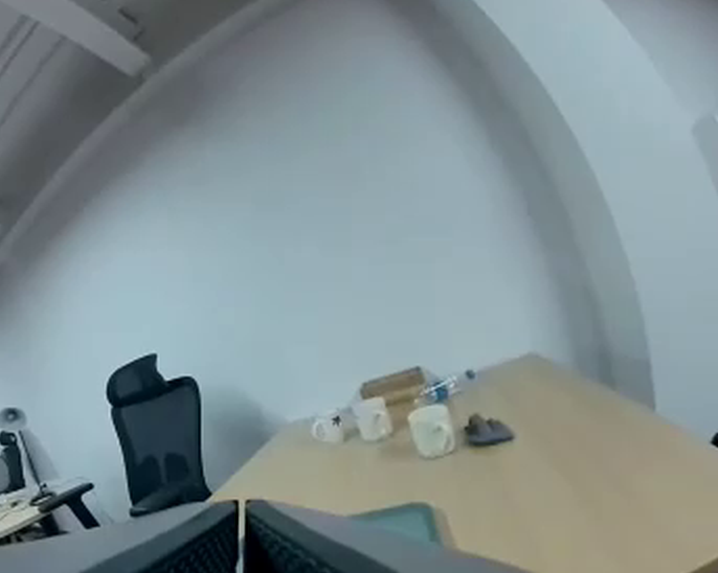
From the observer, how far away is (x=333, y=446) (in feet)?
2.76

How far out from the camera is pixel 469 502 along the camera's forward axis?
1.433 ft

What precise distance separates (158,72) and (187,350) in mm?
1474

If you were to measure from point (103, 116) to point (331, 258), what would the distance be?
1.56 metres

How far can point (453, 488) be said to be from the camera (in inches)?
19.36

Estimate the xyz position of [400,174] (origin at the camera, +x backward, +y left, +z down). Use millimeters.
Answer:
(-1233, -167, -419)

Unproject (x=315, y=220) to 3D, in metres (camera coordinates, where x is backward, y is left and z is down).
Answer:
(-1.261, 0.166, -0.264)

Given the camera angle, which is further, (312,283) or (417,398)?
(312,283)

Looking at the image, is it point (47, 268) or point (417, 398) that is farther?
point (47, 268)

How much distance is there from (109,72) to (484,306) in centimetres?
226.9

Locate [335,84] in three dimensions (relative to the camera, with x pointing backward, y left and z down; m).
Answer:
(-1.273, 0.050, -0.847)

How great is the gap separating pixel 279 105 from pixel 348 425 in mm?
1323

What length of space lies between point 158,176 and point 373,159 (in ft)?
3.37

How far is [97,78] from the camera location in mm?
1326

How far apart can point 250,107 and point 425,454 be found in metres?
1.48

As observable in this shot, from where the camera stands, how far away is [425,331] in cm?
120.2

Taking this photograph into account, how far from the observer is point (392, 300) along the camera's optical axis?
121.9 cm

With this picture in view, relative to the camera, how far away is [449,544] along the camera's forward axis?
1.158 feet

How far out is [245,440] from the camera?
1.23m

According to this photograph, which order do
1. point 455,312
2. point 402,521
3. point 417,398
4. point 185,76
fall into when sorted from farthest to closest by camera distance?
point 185,76
point 455,312
point 417,398
point 402,521

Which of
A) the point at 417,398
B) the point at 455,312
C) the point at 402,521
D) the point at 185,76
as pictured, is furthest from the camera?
the point at 185,76

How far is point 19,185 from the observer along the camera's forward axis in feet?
4.63

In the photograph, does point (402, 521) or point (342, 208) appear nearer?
point (402, 521)
